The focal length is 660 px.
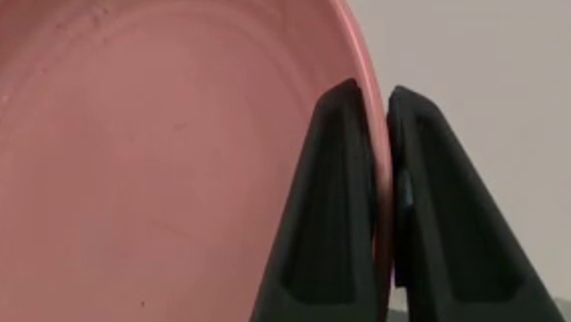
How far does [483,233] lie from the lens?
0.294 feet

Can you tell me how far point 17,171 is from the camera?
19.7 centimetres

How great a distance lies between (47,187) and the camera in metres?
0.19

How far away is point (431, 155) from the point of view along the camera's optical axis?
0.339ft

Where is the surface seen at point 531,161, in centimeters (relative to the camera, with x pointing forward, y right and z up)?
(37.7, 14.7, 0.0)

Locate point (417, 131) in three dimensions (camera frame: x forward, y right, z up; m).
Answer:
(0.108, 0.022, 0.005)

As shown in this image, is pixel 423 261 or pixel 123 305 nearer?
pixel 423 261

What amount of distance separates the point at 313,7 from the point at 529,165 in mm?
276

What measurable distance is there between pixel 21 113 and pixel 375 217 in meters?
0.14

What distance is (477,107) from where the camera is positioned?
419 millimetres

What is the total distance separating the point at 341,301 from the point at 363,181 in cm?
2.2

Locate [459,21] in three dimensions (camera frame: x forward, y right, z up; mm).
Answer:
(497, 137, 110)

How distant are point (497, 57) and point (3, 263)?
0.37 metres

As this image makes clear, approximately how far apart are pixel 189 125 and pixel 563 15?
0.42 meters

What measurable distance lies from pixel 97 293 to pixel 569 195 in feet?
0.90

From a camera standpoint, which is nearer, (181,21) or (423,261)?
(423,261)

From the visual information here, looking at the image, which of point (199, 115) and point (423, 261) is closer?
point (423, 261)

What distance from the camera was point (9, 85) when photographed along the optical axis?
7.83 inches

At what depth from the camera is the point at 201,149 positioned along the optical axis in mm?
161

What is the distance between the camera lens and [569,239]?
0.33 meters

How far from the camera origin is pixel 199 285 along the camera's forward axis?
155 mm

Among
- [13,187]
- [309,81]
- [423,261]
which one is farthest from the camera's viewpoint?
[13,187]

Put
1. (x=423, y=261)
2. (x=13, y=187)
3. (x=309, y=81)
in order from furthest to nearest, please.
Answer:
(x=13, y=187) → (x=309, y=81) → (x=423, y=261)
